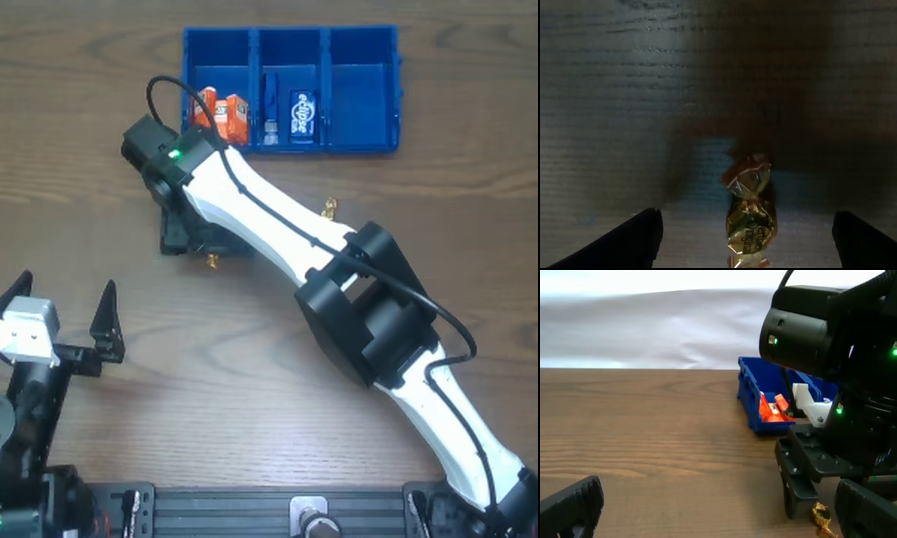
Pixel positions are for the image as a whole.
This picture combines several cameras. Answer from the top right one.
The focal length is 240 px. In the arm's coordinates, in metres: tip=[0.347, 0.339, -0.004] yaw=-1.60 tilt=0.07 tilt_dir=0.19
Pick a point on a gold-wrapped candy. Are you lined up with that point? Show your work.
Gold-wrapped candy: at (750, 216)
Going straight down, the gripper lands at: (751, 210)
Offset right in the picture ≈ 0.001 m
Offset up in the picture ≈ 0.005 m, after correcting for the viewing angle (in raw pixels, the point is below the landing spot)
Picture right, in the arm's axes = (cos(yaw), sin(yaw)) = (cos(-1.60), sin(-1.60)) = (-0.029, -1.000)
Picture up, in the arm's axes = (-sin(yaw), cos(yaw)) = (1.000, -0.029)
Move = offset right · picture right + offset up · picture up = 0.001 · (-0.029, -1.000) + 0.005 · (1.000, -0.029) = (0.005, -0.001) m
New position = tip + move = (0.347, 0.339) + (0.005, -0.001) = (0.352, 0.338) m
Distance to move = √(0.005² + (-0.001)²) = 0.005 m
Lined up (within 0.02 m)? 0.005 < 0.02, so yes
